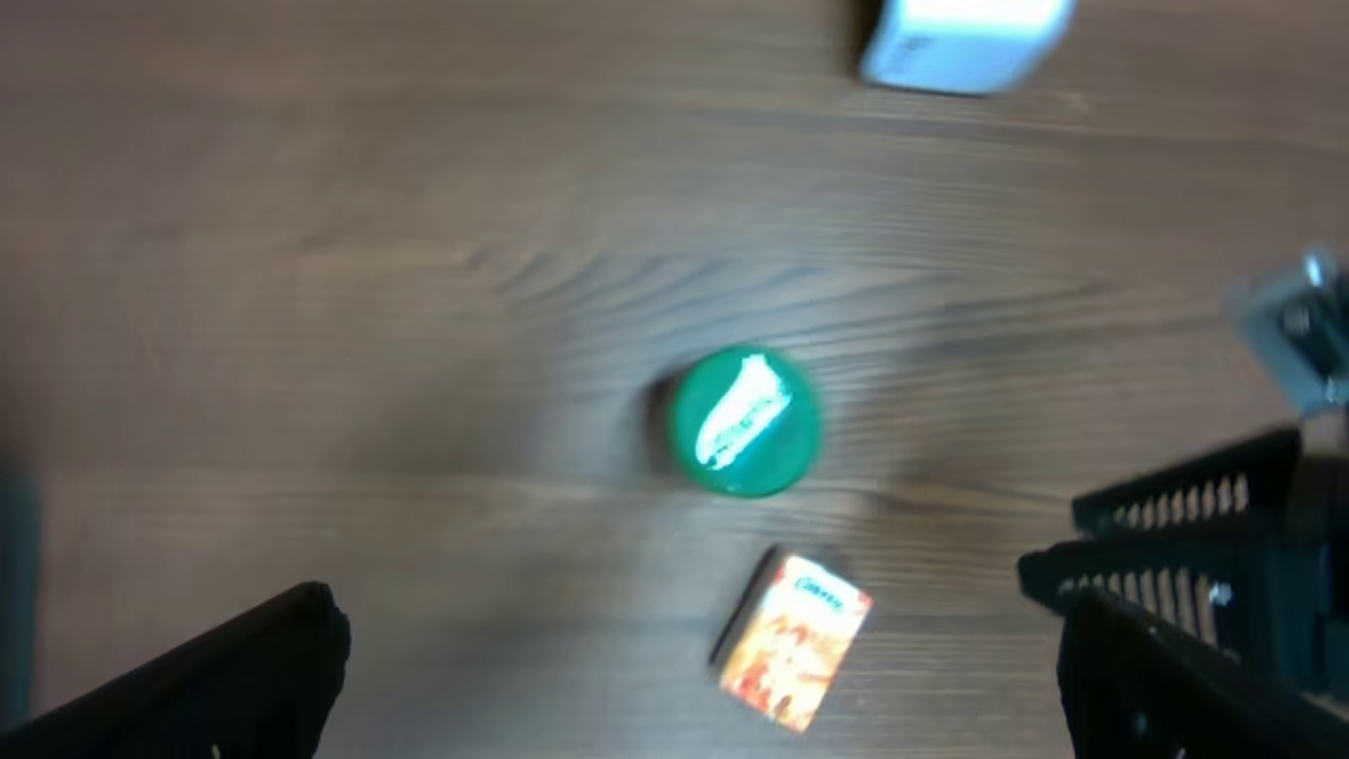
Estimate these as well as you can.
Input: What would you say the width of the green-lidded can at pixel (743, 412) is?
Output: Close to 6.6 cm.
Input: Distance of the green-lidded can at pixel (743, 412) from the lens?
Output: It's roughly 28.6 cm from the lens.
